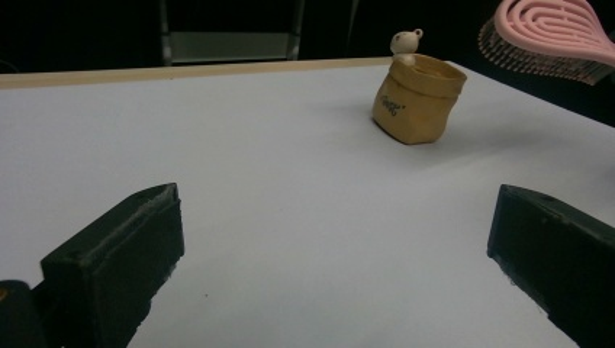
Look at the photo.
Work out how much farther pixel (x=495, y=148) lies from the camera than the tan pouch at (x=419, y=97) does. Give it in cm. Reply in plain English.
Pixel (x=495, y=148) is 6.9 cm farther back.
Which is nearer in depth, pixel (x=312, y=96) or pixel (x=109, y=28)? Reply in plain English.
Pixel (x=312, y=96) is closer.
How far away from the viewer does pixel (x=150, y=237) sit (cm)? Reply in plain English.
About 7.0 cm from the camera.
